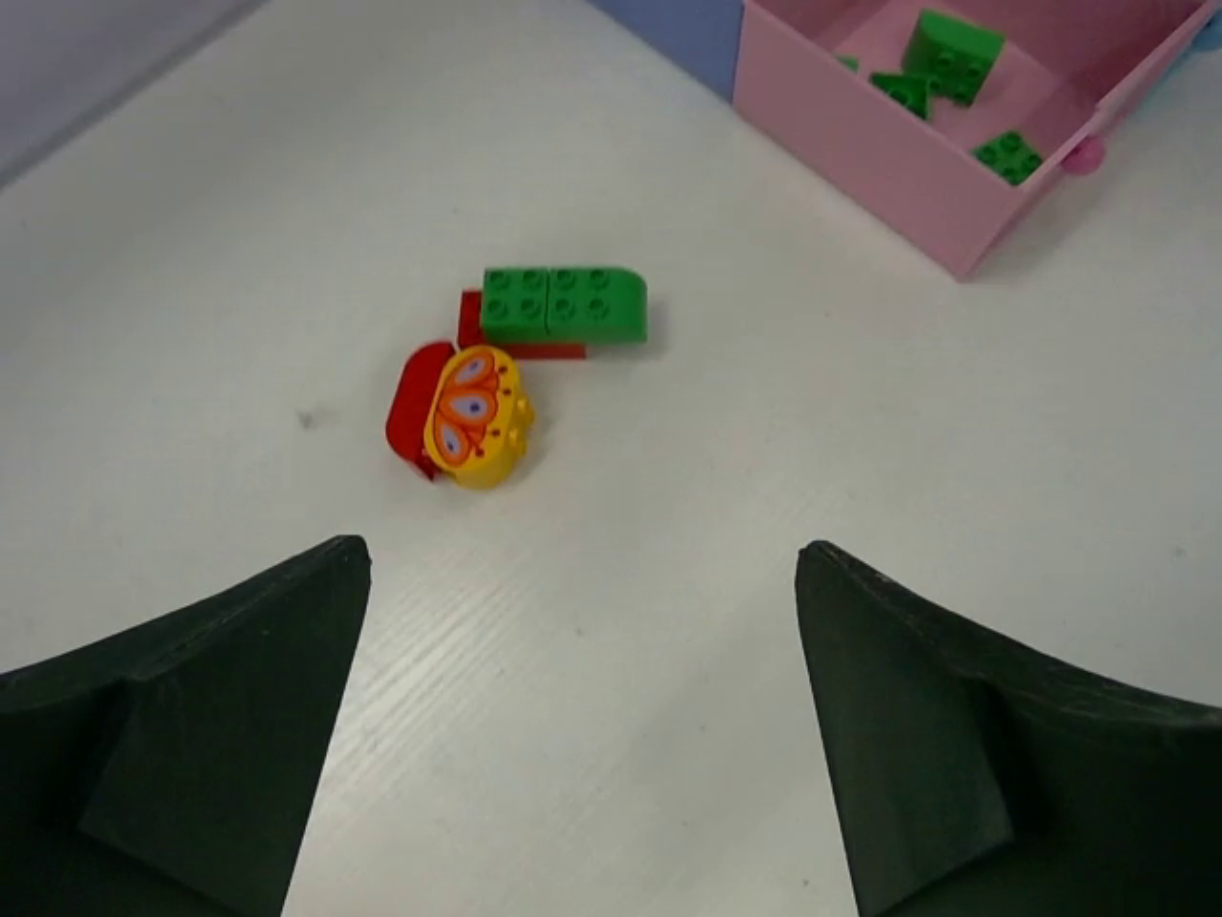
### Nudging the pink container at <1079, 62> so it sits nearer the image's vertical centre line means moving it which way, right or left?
left

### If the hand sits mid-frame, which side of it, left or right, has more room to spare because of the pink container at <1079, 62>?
left

